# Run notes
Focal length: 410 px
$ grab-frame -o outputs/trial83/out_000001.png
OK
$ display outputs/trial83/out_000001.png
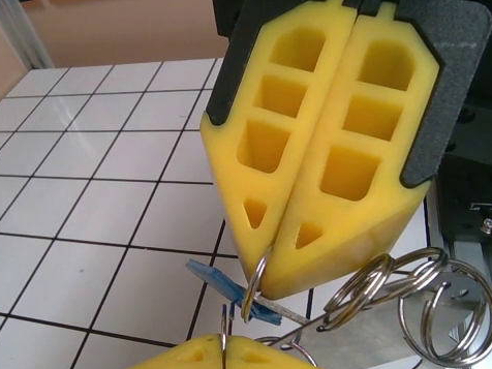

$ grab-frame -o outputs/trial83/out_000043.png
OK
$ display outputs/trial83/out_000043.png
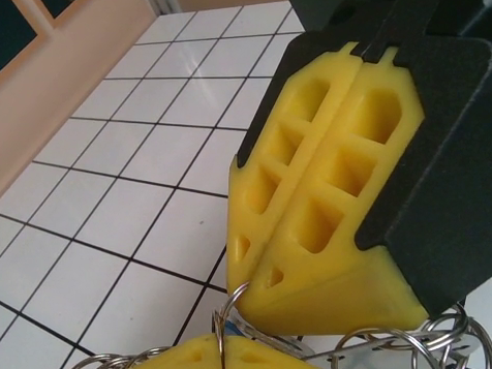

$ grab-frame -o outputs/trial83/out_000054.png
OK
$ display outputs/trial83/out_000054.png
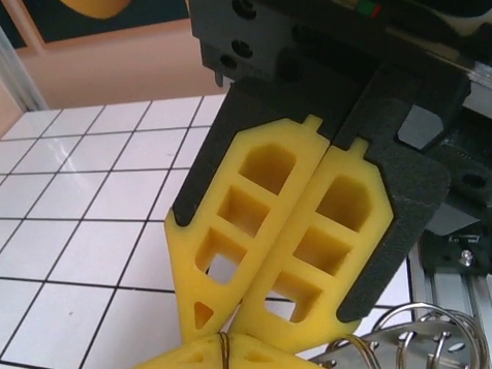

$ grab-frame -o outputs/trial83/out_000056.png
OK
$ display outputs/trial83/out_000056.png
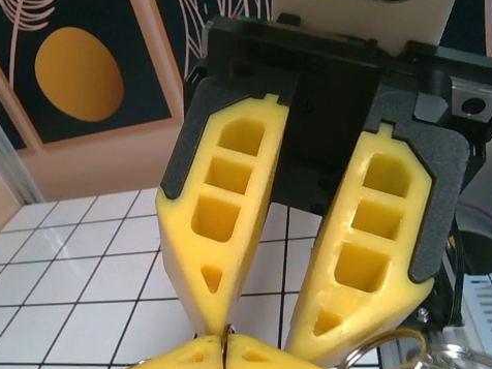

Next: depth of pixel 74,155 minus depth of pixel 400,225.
30.1in
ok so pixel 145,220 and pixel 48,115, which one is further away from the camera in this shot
Pixel 48,115
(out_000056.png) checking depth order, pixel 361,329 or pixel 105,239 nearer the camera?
Pixel 361,329
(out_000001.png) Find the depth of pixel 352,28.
3.6in
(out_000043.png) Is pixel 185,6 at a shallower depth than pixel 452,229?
No
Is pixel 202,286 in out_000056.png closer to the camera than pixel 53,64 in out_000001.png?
Yes
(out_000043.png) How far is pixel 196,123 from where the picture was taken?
21.4in
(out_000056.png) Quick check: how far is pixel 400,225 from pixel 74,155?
34.2in
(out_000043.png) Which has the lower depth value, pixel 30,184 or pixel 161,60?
Pixel 30,184
